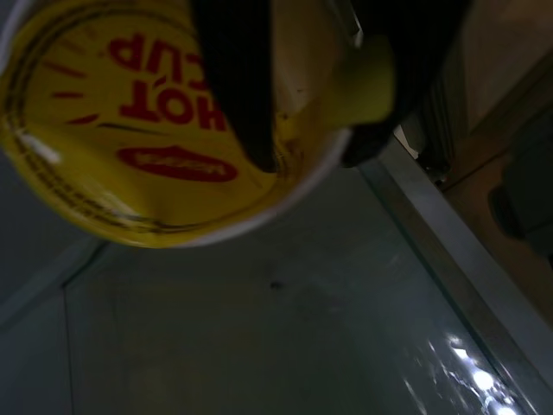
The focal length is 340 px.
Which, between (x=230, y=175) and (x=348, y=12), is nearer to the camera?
(x=348, y=12)

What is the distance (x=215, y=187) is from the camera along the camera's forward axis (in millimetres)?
115

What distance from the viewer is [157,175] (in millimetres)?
109

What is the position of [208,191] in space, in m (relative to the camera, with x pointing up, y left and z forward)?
(0.007, 0.023, 0.114)

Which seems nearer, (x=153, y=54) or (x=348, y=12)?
(x=348, y=12)

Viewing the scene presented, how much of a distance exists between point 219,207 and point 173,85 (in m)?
0.046

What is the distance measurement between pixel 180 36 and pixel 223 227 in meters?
0.067

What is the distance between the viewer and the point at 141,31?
11.0 centimetres

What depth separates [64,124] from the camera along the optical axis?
0.327 feet

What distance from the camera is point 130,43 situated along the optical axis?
11.0 centimetres

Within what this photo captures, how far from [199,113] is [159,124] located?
0.046ft

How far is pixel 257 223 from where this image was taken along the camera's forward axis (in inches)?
4.19

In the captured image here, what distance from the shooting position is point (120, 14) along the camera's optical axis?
108 mm

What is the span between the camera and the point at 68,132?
100mm

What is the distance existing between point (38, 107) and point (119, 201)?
3.5 centimetres

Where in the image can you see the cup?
[130, 155]

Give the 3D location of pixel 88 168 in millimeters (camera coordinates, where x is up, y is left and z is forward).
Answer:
(13, 56, 100)
